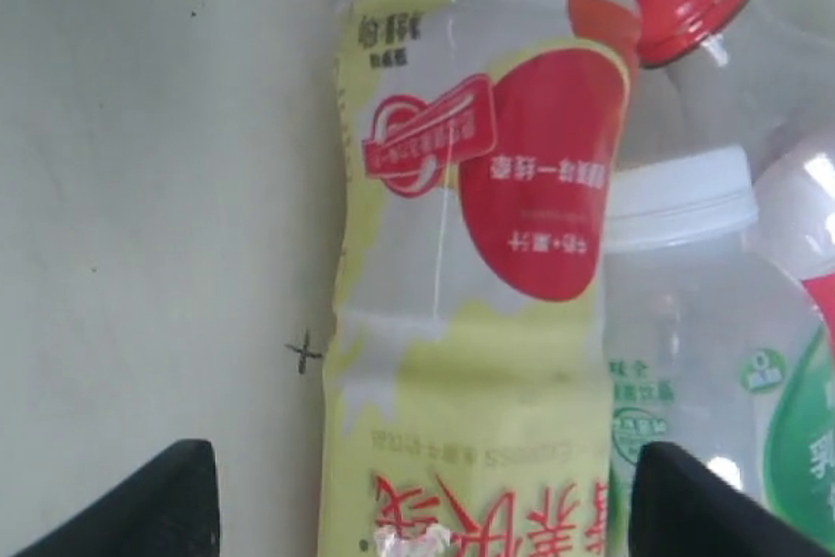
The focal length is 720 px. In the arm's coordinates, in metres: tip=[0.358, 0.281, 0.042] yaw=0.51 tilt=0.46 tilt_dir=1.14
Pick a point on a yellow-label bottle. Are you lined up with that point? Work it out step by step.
Yellow-label bottle: at (470, 411)
Spot straight below the gripper: (428, 490)
Gap right in the image ≈ 0.007 m
Gap up in the image ≈ 0.014 m
Image right, in the arm's axes = (cos(yaw), sin(yaw)) = (cos(0.51), sin(0.51)) = (0.873, 0.488)
Image up, in the arm's axes = (-sin(yaw), cos(yaw)) = (-0.488, 0.873)
Move = gap right × image right + gap up × image up = 0.007 × (0.873, 0.488) + 0.014 × (-0.488, 0.873) = (-0.001, 0.016) m
Goal = tip + move = (0.358, 0.281) + (-0.001, 0.016) = (0.357, 0.297) m
Distance to move = √((-0.001)² + 0.016²) = 0.016 m
Lined up (within 0.02 m)? 0.016 < 0.02, so yes
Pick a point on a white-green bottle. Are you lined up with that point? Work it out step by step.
White-green bottle: at (690, 411)
Spot straight below the gripper: (428, 490)
Gap right in the image ≈ 0.062 m
Gap up in the image ≈ 0.008 m
Image right, in the arm's axes = (cos(yaw), sin(yaw)) = (cos(0.51), sin(0.51)) = (0.873, 0.488)
Image up, in the arm's axes = (-sin(yaw), cos(yaw)) = (-0.488, 0.873)
Move = gap right × image right + gap up × image up = 0.062 × (0.873, 0.488) + 0.008 × (-0.488, 0.873) = (0.050, 0.037) m
Goal = tip + move = (0.358, 0.281) + (0.050, 0.037) = (0.408, 0.318) m
Distance to move = √(0.050² + 0.037²) = 0.062 m
Lined up (within 0.02 m)? 0.062 ≥ 0.02, so no
